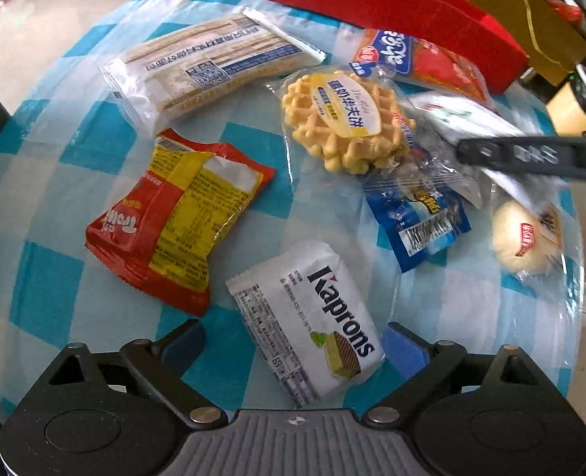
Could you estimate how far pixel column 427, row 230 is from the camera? roughly 17.0 cm
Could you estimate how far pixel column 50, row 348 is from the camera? roughly 12.6 cm
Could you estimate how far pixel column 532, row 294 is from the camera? roughly 18.8 cm
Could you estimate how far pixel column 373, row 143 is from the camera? roughly 15.6 cm
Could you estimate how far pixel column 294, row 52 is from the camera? roughly 19.5 cm
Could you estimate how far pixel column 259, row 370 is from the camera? roughly 14.4 cm
